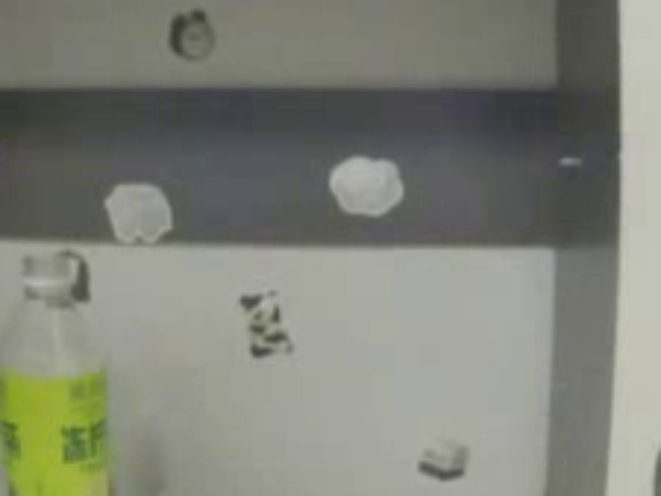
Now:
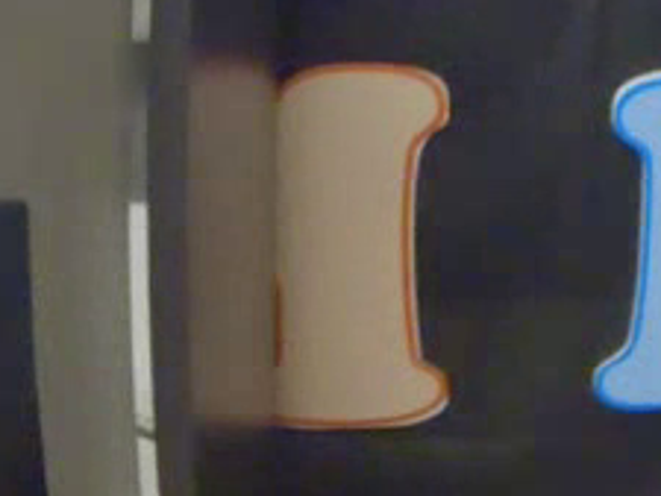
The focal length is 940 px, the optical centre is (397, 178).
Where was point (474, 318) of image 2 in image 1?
out of view
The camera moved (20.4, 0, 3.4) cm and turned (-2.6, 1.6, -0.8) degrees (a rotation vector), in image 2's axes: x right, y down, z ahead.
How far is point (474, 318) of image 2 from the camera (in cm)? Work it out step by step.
Match in image 1: out of view, so can't triangulate
Depth by eye: about 74.1 cm
